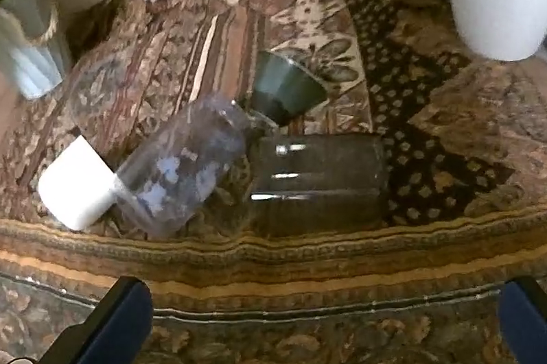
If this image were displayed normally, would the purple cup located at (184, 172) show up on the left or right half?
left
If the items were numbered upward starting from the bottom of the picture, which of the white cup located at (75, 188) or the green cup located at (285, 90) gets the smaller number?
the white cup
To push the white cup located at (75, 188) off the farther of the photo's left and right edges, which side of it do I poke, left or right?
left
If a hook dragged the white cup located at (75, 188) horizontally until it lined up with the picture's centre, would it move left or right?
right
Always grabbing the leftmost remaining item in view, which of the smoky cup located at (318, 182) or the purple cup located at (184, 172) gets picked second?
the smoky cup
